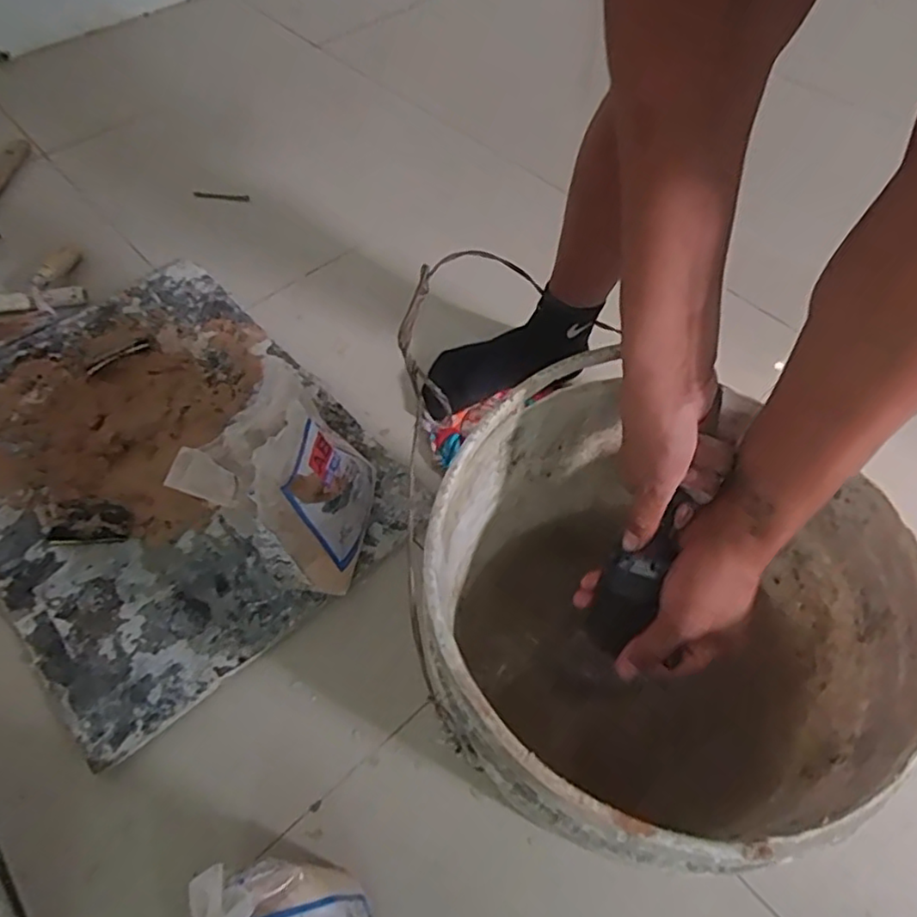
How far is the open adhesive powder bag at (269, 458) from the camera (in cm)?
64.3
